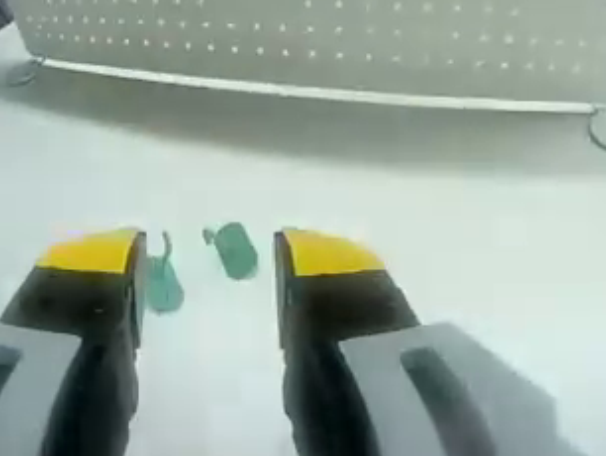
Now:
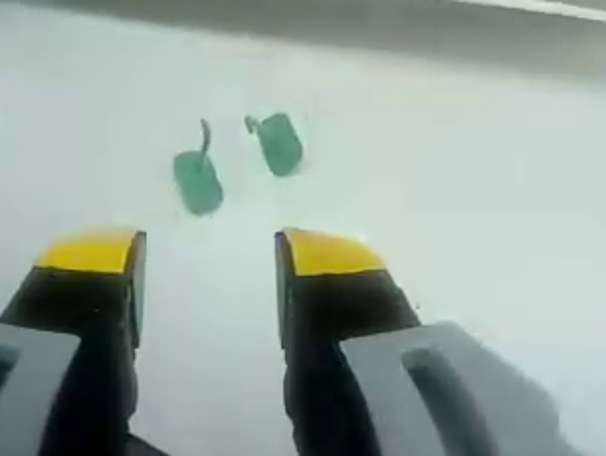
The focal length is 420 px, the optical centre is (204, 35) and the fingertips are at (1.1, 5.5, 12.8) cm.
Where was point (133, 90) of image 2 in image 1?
[97, 194]
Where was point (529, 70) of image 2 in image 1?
[479, 166]
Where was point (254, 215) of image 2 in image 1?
[214, 312]
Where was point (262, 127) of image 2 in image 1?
[218, 238]
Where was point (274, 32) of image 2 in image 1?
[230, 141]
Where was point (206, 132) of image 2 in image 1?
[167, 242]
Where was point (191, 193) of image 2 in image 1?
[152, 294]
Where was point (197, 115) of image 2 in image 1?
[158, 225]
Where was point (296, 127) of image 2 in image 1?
[250, 236]
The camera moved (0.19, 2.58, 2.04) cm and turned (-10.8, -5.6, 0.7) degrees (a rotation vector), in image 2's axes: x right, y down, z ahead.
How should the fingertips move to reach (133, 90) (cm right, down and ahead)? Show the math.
Match in image 1: (97, 194)
Lens distortion: too large to triangulate
Depth ≈ 33.6 cm
Right of the camera ≈ -5.8 cm
Down from the camera ≈ 4.5 cm
From the fingertips = (right, down, depth) - fingertips = (-5.8, 4.5, 33.6) - (1.1, 5.5, 12.8) = (-6.9, -1.0, 20.8) cm
Between the fingers? no
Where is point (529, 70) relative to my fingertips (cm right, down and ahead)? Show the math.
Match in image 1: (479, 166)
Lens distortion: too large to triangulate
Depth ≈ 24.1 cm
Right of the camera ≈ 24.1 cm
Down from the camera ≈ 2.6 cm
From the fingertips = (right, down, depth) - fingertips = (24.1, 2.6, 24.1) - (1.1, 5.5, 12.8) = (23.0, -2.9, 11.3) cm
Between the fingers? no
